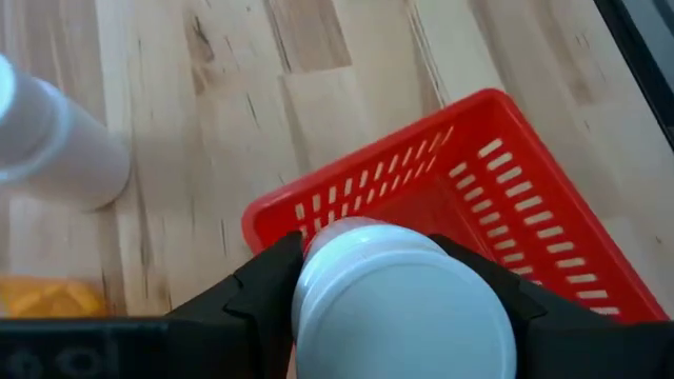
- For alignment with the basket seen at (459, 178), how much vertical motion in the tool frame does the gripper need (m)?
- Up by 0.004 m.
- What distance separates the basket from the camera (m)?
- 0.170 m.
